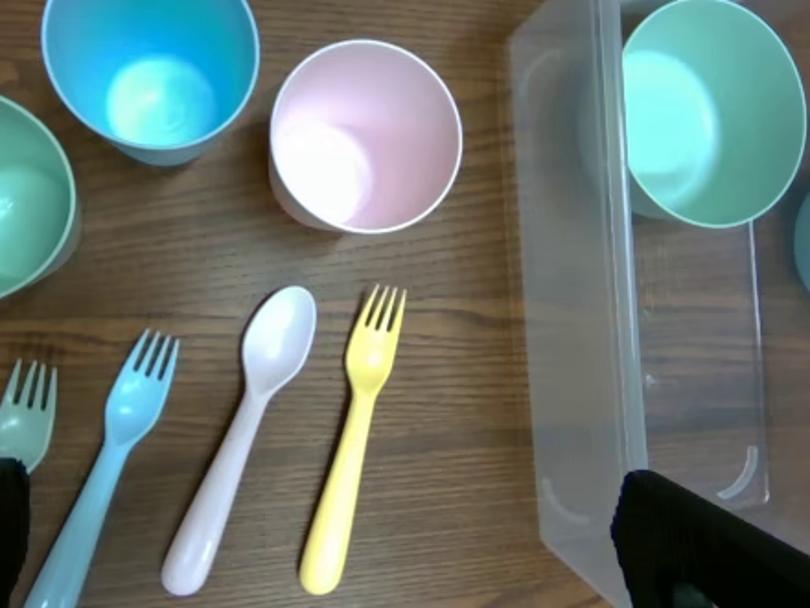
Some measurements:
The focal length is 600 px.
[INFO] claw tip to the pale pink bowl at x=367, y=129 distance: 22.9 centimeters
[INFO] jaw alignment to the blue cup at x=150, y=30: left: 8.0 centimeters and up: 5.4 centimeters
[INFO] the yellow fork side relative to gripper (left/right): right
